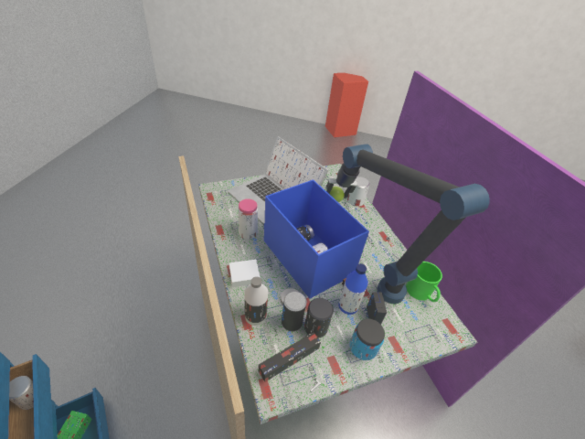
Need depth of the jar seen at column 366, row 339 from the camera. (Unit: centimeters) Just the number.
95.0
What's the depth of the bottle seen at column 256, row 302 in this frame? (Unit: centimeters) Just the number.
97.4
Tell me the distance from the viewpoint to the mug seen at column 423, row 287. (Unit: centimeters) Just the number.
113.2
